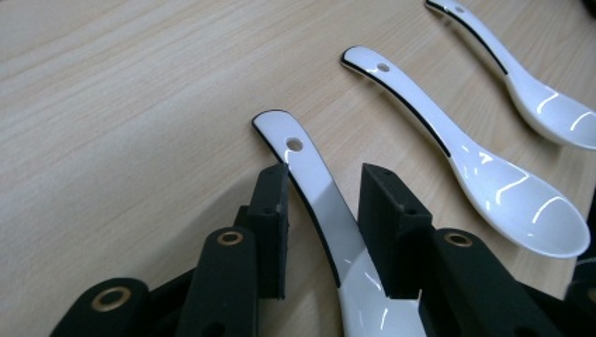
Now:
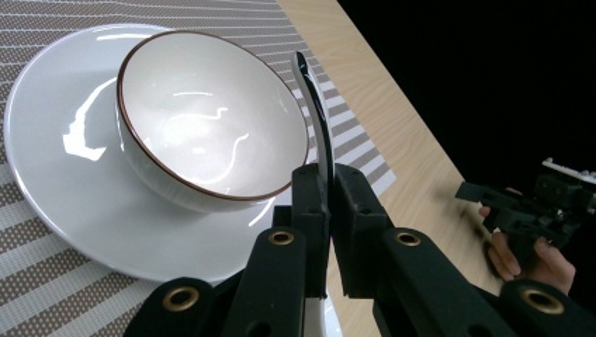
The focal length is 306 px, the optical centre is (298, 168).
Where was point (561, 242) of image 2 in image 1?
out of view
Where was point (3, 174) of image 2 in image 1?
out of view
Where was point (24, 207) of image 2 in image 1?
out of view
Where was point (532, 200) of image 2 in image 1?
out of view
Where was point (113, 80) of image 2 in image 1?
out of view
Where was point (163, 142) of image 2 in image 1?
out of view
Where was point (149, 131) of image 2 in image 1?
out of view
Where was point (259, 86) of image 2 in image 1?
out of view
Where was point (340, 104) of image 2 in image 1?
out of view
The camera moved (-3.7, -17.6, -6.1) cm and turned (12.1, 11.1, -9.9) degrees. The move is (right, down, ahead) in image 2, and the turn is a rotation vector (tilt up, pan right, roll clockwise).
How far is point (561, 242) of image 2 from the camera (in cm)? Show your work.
Match in image 1: out of view, so can't triangulate
Depth ≈ 33.6 cm
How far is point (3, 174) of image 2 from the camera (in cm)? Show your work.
Match in image 1: out of view, so can't triangulate
Depth ≈ 16.1 cm
